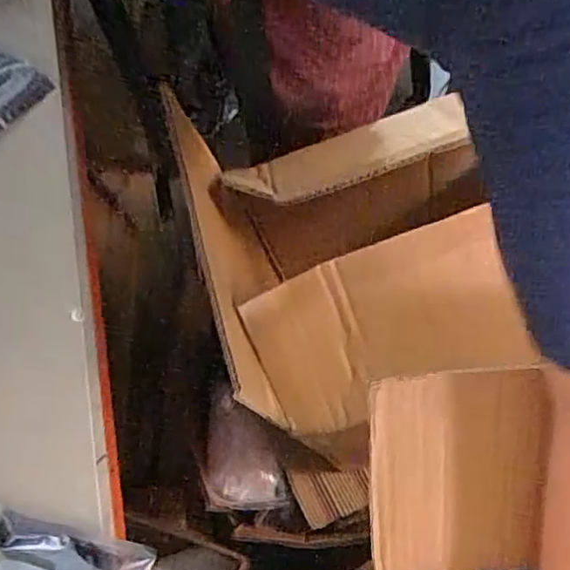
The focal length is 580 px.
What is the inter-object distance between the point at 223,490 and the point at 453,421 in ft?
1.515

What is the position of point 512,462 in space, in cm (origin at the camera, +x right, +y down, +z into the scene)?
(15.7, 12.3, 36.9)

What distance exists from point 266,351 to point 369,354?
92 millimetres

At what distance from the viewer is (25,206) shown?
447 mm

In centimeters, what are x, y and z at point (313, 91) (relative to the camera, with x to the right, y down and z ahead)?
(3.5, -19.2, 64.5)

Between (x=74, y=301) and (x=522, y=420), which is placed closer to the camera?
(x=522, y=420)

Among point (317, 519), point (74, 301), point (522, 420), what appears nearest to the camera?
point (522, 420)

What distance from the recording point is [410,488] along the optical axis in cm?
38.2

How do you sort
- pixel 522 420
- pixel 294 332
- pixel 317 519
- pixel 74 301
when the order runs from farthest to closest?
pixel 317 519 > pixel 294 332 > pixel 74 301 > pixel 522 420

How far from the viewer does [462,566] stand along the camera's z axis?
0.392 meters

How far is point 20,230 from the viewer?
441 mm

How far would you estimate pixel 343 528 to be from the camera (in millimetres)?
723

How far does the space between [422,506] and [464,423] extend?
2.71 inches

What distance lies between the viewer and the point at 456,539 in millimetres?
384

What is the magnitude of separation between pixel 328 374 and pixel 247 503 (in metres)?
0.340

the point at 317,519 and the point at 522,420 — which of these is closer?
the point at 522,420

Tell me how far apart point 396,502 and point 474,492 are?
55 mm

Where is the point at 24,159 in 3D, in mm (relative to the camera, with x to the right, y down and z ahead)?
(-183, -84, 459)

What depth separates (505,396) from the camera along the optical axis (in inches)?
14.49

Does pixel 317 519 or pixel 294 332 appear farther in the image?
pixel 317 519

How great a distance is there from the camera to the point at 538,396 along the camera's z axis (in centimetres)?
36.4

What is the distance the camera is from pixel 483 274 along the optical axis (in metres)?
0.484

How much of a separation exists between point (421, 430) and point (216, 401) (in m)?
0.490
